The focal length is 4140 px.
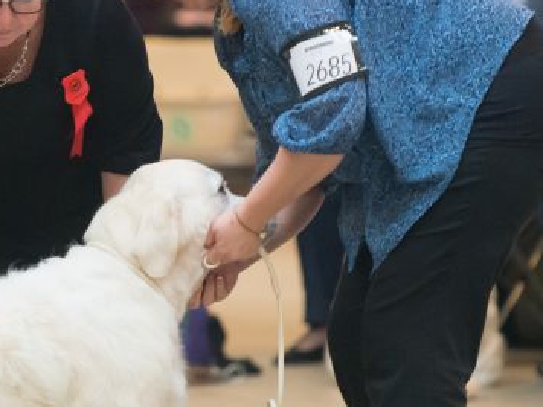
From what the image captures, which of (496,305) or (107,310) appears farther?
(496,305)

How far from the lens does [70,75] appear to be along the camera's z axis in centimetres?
772

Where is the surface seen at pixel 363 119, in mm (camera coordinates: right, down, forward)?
(155, -141, 6956)

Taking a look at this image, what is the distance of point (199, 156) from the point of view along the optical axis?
20.0m

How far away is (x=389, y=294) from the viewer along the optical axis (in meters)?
7.21

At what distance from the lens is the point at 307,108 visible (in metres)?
6.82

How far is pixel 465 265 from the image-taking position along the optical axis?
719cm

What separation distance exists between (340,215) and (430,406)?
63cm

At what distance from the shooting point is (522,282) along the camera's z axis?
14372 millimetres

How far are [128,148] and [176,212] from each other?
2.83 ft

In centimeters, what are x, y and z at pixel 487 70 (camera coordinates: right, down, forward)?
(37, -23, 712)

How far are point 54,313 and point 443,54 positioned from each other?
80 centimetres

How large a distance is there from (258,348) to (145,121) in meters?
7.21

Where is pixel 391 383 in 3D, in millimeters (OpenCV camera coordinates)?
(207, 312, 7176)

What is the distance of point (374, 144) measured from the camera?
284 inches

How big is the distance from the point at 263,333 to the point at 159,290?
28.8 ft

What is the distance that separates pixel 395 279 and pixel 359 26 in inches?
19.0

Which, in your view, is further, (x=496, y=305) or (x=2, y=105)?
(x=496, y=305)

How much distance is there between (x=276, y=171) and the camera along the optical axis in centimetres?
689

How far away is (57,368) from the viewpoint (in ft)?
22.8
